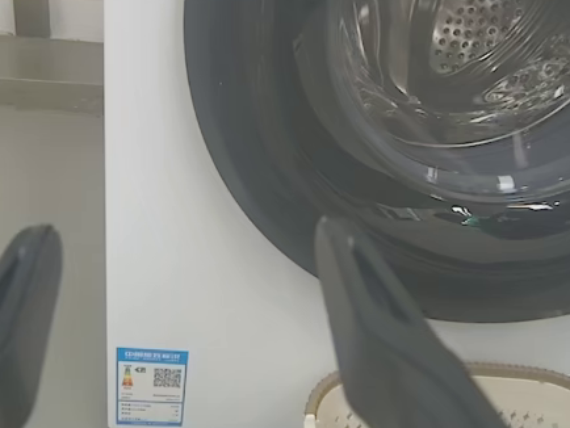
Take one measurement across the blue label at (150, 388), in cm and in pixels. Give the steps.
True size ≈ 6.6 cm
Opposite edges: (112, 386), (186, 391)
Size in pixels = √((186 - 112)² + (391 - 386)²) = 74 px
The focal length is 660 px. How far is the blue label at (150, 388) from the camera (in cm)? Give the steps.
Distance from the camera = focal length · true size / size in pixels = 660 · 6.6 / 74 = 58.9 cm
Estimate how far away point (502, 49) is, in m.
0.49
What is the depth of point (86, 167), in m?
1.08
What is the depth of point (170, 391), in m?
0.60
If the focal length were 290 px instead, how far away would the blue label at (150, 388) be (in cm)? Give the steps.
Distance from the camera = focal length · true size / size in pixels = 290 · 6.6 / 74 = 25.9 cm
